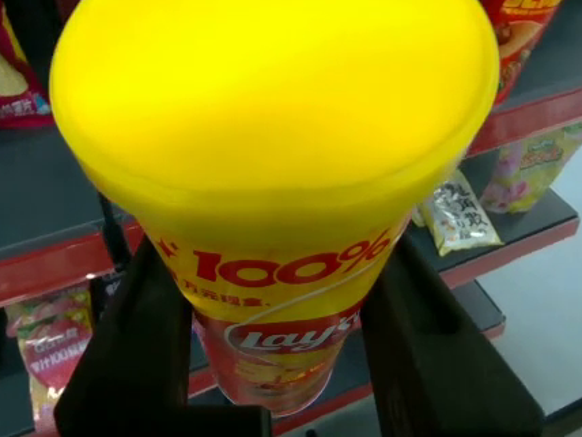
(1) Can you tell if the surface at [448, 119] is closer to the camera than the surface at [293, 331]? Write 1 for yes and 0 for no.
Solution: 1
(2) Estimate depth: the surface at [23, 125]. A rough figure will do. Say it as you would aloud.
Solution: four hundred thirty-five millimetres
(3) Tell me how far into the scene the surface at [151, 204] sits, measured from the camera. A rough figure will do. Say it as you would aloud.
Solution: fifty-two millimetres
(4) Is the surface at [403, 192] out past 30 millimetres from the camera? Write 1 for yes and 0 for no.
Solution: 1
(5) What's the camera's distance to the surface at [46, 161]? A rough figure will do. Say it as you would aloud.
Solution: four hundred eleven millimetres
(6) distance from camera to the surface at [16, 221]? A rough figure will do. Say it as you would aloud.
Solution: three hundred sixty-two millimetres
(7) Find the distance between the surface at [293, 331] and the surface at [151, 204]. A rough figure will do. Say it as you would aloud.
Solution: forty-four millimetres
